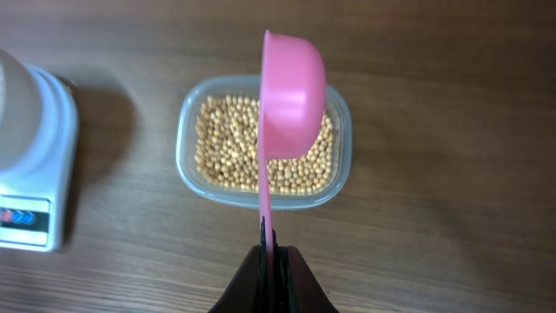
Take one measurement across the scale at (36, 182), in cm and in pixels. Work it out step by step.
Physical size ≈ 20.9 cm
Opposite edges: (25, 249), (50, 74)
Apparent size = √((50 − 25)² + (249 − 74)²) = 177 px
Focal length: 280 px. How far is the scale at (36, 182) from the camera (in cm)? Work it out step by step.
Depth = focal length × physical size ÷ apparent size = 280 × 20.9 ÷ 177 = 33.1 cm
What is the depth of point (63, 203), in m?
0.331
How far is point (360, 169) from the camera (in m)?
0.315
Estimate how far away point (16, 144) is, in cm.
28.4
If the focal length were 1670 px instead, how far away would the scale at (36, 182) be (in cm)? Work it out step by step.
Depth = focal length × physical size ÷ apparent size = 1670 × 20.9 ÷ 177 = 197.2 cm
